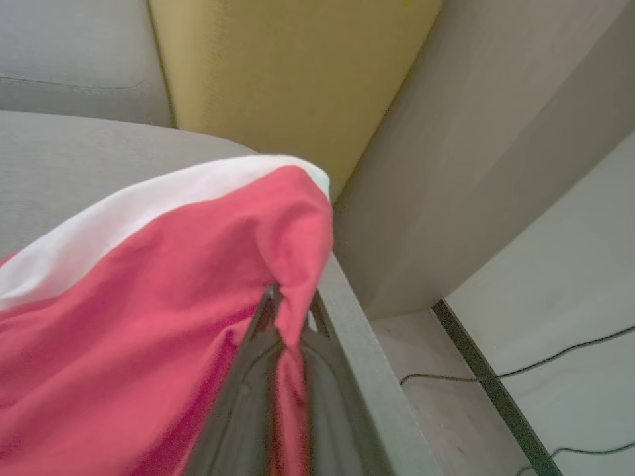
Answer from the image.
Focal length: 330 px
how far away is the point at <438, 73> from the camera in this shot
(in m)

0.483

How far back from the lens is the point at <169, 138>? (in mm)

331

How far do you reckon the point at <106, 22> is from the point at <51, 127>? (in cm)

35.0

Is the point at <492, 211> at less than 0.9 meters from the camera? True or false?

True

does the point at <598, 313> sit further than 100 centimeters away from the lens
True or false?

False

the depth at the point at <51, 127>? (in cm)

26.7

